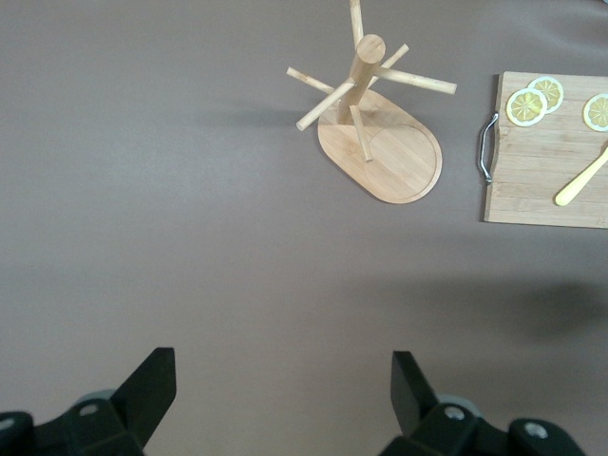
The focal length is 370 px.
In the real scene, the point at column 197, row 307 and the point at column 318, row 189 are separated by 11.5 inches, point to point.
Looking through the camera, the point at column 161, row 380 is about 5.4 inches away.
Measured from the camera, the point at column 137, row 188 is 24.3 inches away.
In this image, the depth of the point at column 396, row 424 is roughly 25.8 inches.
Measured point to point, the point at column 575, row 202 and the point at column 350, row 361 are 18.0 inches apart.
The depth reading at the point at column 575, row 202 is 23.5 inches.
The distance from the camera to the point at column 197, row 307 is 25.1 inches.
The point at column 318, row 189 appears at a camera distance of 24.2 inches.
